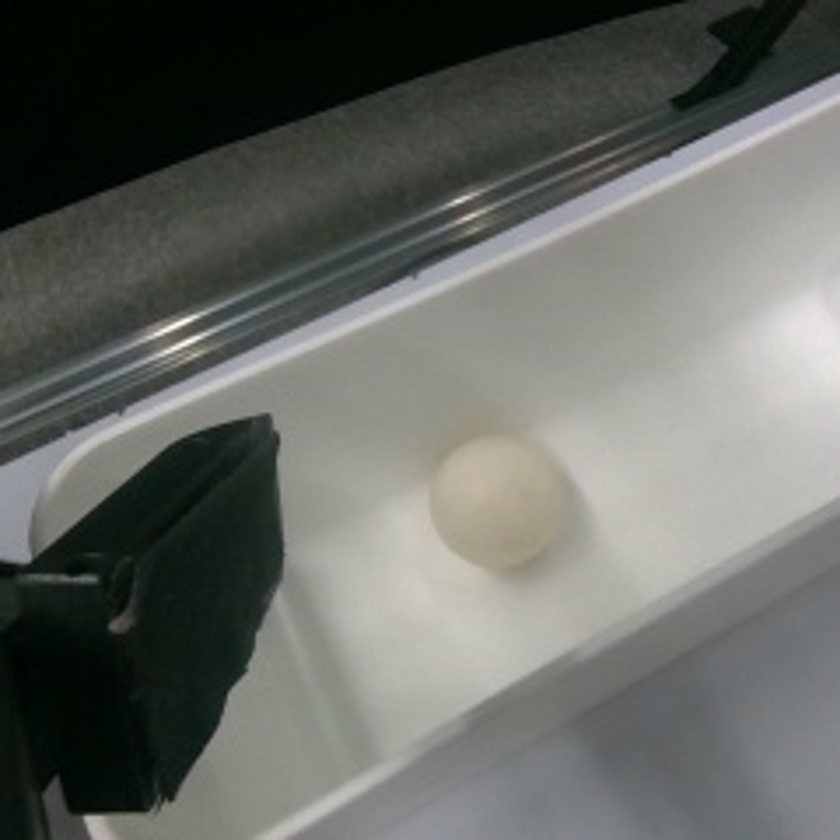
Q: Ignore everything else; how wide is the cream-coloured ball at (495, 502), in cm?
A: I'd put it at 4.4 centimeters.
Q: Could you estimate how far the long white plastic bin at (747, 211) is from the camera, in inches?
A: Approximately 9.0 inches.
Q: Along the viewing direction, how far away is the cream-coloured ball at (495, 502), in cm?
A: About 24.3 centimeters from the camera.
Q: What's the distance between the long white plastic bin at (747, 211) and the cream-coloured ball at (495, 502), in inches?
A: Somewhere around 4.6 inches.
